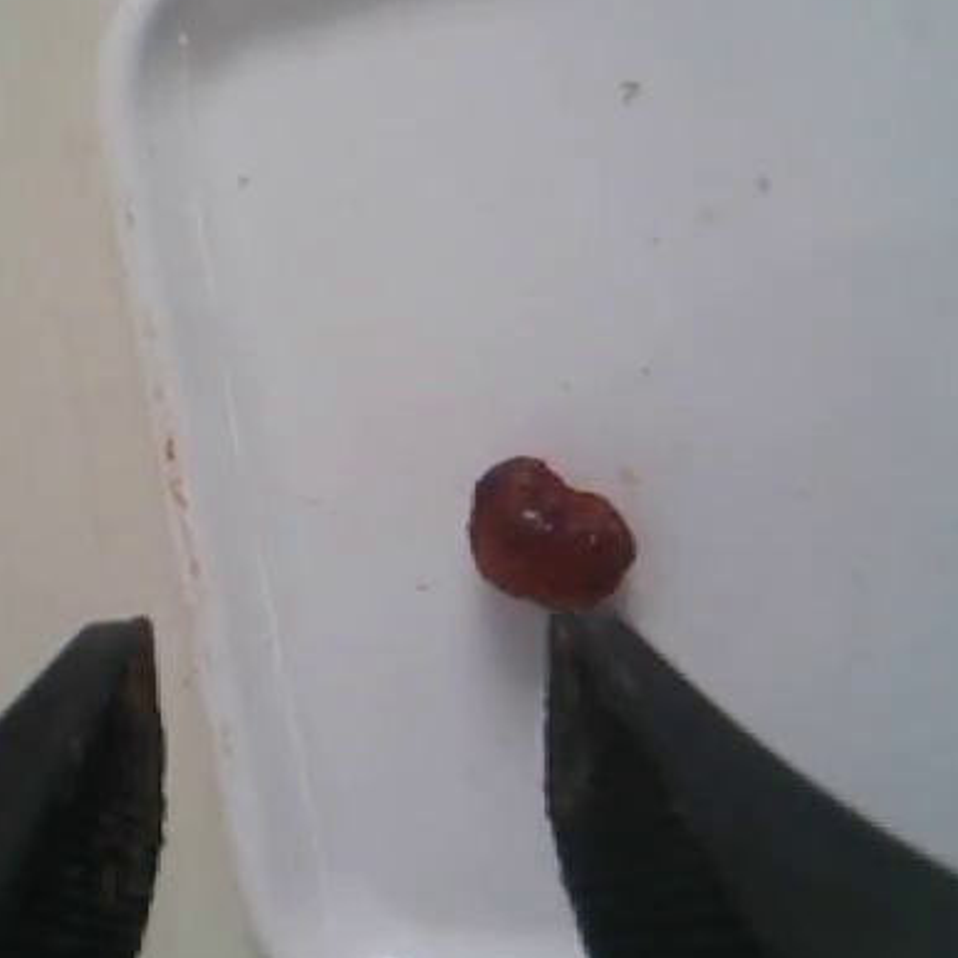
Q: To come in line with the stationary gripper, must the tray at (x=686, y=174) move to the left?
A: Yes
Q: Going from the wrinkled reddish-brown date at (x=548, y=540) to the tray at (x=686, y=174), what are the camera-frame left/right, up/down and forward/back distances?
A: 2.2 cm right, 5.4 cm up and 0.6 cm forward
